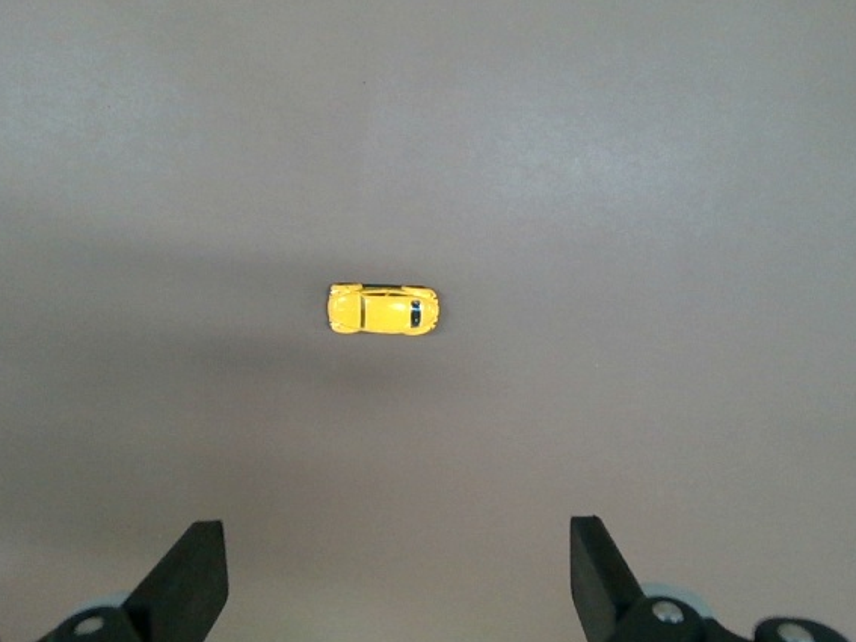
1. How far is the yellow beetle car displaced sideways from the gripper fingers? Reply in plain English.
For the fingers to line up with the yellow beetle car, the hand should shift 2.2 in to the left.
2. Is the gripper going to be short of the yellow beetle car even after moving 9.1 in in the direction it points? True or false?
true
